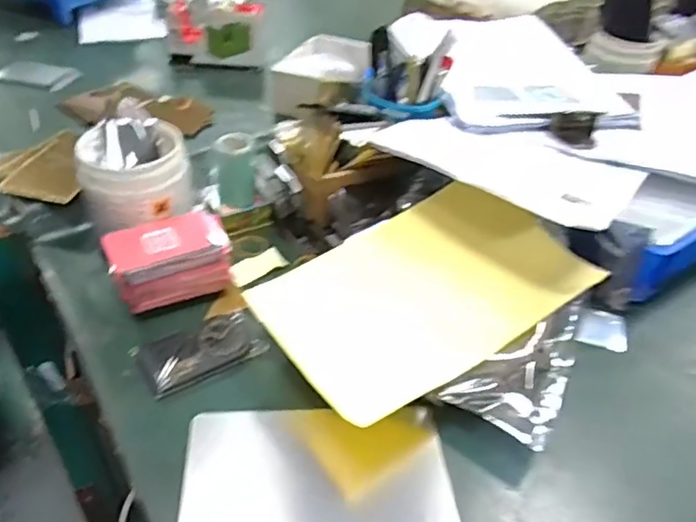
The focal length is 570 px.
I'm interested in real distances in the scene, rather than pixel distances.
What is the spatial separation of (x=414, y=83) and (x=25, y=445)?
1.103m

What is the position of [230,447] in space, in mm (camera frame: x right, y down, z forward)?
(-81, 128, 388)

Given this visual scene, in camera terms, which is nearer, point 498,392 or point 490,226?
point 498,392

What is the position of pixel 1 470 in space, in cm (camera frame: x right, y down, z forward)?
(-70.9, 43.0, 113.7)

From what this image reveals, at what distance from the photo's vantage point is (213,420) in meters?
0.398

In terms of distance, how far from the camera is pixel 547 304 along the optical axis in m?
0.482

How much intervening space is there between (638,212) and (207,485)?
1.566 feet

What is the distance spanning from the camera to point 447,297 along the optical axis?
49.5 centimetres

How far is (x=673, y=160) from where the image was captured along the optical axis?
596 mm

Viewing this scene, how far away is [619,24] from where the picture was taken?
0.824 meters

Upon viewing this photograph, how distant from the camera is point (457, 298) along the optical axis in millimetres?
495

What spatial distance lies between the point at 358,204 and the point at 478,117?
18.2cm

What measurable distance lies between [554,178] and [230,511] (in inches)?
15.44

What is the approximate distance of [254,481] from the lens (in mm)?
377

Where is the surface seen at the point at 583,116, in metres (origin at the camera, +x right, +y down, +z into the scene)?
(0.253, -0.155, 0.620)

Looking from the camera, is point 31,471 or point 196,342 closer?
point 196,342

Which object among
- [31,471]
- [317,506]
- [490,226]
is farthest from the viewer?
[31,471]

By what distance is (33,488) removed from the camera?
1113mm

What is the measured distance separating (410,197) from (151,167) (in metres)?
0.240

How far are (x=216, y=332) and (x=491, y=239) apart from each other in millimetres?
256

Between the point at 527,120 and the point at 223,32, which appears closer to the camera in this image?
the point at 527,120

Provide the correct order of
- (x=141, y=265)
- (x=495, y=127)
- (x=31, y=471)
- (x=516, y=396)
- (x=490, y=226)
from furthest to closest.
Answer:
(x=31, y=471) → (x=495, y=127) → (x=490, y=226) → (x=141, y=265) → (x=516, y=396)

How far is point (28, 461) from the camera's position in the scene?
3.771ft
